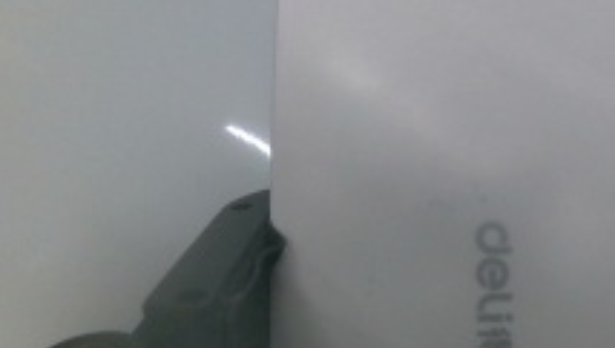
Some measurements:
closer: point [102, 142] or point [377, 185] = point [377, 185]
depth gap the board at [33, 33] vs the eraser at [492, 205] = 4.2 inches
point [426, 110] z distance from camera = 3.2 inches
